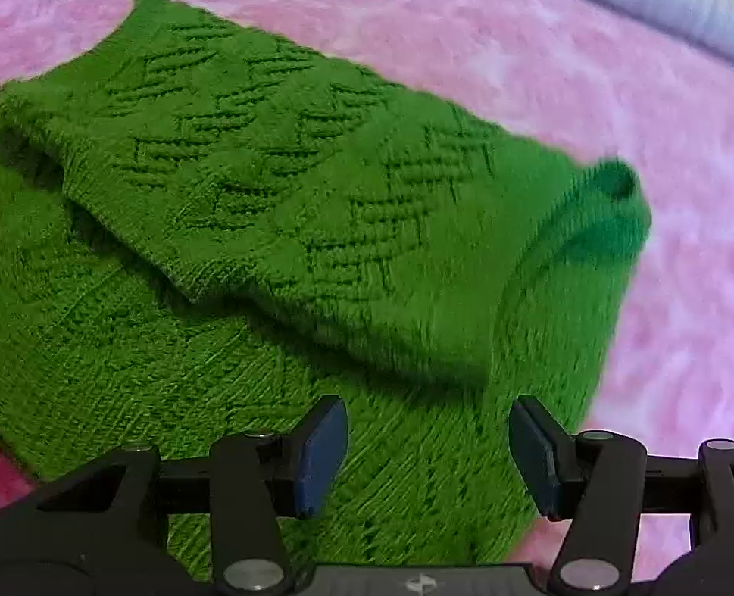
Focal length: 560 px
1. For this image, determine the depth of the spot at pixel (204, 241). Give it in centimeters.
Approximately 22.2 cm
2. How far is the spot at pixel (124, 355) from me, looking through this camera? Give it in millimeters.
Approximately 193 mm
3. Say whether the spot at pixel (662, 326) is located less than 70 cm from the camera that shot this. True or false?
True
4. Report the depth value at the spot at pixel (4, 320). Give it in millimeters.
Approximately 206 mm
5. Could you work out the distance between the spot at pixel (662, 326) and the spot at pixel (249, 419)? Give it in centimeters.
Approximately 22.6 cm
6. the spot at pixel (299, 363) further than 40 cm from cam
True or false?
False
